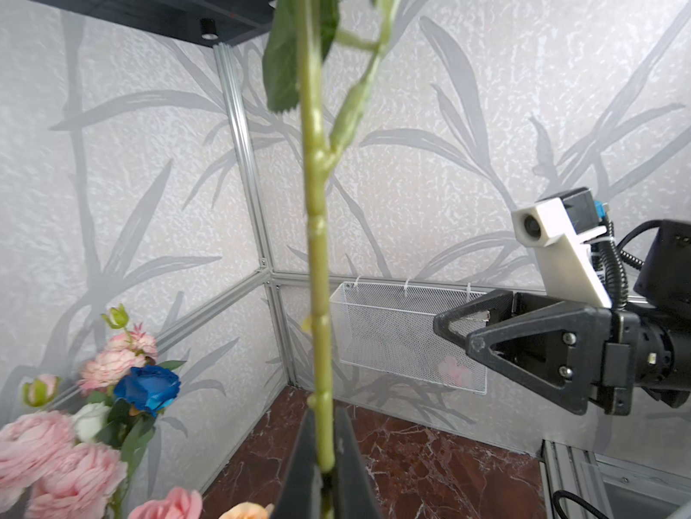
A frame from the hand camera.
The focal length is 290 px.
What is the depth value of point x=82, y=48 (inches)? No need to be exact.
18 inches.
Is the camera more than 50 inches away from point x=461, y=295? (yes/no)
No.
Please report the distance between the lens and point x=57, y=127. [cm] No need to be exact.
44 centimetres.
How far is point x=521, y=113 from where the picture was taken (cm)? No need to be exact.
53 centimetres.
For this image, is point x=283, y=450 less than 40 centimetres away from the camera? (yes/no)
No.
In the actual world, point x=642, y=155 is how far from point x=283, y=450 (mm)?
939 millimetres.
